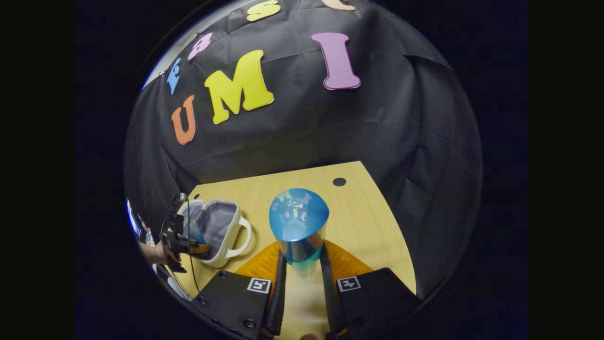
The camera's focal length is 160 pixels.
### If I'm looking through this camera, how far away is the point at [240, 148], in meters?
0.719m

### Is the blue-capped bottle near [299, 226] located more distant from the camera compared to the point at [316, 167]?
No

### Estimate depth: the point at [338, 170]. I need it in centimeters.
69.1cm

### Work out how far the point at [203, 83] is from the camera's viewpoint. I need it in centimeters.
54.4cm

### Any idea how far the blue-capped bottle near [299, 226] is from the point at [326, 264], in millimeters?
54mm

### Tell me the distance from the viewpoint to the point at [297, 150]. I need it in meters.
0.704m

